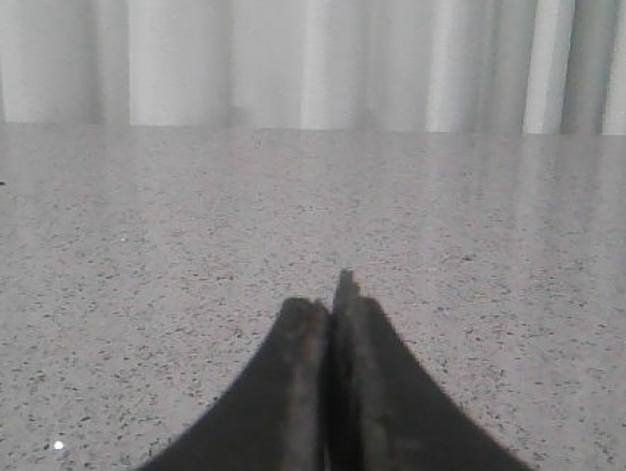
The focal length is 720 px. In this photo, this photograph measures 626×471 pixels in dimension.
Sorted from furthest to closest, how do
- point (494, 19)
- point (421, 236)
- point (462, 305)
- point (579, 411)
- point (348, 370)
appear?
point (494, 19) > point (421, 236) > point (462, 305) > point (579, 411) > point (348, 370)

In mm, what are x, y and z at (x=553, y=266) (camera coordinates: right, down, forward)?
(142, 18, 424)

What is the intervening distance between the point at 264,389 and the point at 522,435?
213 millimetres

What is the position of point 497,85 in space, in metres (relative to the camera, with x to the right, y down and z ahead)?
(0.195, -0.158, 0.746)

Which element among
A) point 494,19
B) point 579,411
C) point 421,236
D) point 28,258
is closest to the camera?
point 579,411

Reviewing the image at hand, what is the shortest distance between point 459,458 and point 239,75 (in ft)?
2.308

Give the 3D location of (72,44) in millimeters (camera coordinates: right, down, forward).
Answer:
(-246, -195, 735)

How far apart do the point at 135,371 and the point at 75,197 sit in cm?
25.4

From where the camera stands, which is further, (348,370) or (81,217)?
(81,217)

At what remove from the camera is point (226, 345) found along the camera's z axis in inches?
13.18

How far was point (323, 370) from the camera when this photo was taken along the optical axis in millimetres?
100

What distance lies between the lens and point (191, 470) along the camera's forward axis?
0.071 meters

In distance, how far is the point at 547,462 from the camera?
26.2 centimetres

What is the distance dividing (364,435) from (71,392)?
0.243 meters

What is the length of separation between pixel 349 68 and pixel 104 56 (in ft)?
0.836

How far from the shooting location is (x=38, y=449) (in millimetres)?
268

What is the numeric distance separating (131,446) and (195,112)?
0.520 metres

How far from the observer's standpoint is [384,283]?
1.306 feet

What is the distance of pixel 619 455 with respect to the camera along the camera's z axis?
0.873 feet

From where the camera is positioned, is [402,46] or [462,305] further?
[402,46]

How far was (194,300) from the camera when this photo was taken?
0.376 metres

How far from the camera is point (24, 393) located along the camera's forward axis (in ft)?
0.983

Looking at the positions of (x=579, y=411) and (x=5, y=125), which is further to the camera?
(x=5, y=125)
